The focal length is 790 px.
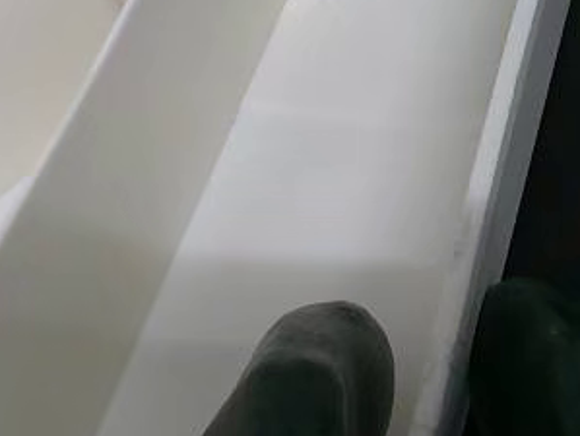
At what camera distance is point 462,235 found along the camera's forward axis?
0.092 m

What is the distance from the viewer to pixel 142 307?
159 mm

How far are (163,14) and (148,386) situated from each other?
73 mm

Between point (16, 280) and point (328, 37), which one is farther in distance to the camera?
point (328, 37)

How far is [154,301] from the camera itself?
0.163m

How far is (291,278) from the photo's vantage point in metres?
0.159

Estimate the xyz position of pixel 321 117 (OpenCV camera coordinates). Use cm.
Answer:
(0.7, -2.3, 18.4)

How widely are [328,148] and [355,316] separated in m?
0.095

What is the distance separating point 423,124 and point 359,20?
3.9 centimetres

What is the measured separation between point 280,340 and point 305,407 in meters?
0.012

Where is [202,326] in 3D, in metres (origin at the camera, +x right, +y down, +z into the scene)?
(-0.017, 0.021, 0.156)

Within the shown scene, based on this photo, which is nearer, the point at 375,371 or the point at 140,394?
the point at 375,371

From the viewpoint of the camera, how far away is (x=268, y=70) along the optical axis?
197 mm

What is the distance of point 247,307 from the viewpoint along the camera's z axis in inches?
6.18

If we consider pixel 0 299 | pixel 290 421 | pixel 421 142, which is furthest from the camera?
pixel 421 142

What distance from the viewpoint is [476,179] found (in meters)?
0.096

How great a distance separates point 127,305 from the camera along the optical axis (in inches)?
6.10

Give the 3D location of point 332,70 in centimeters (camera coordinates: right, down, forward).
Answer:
(1.0, -3.5, 19.0)

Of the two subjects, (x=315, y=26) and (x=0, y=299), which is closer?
(x=0, y=299)

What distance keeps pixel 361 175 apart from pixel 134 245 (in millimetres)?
50

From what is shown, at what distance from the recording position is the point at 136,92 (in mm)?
155

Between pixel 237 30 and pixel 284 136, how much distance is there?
0.028m

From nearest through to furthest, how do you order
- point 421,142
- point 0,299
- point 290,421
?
point 290,421
point 0,299
point 421,142
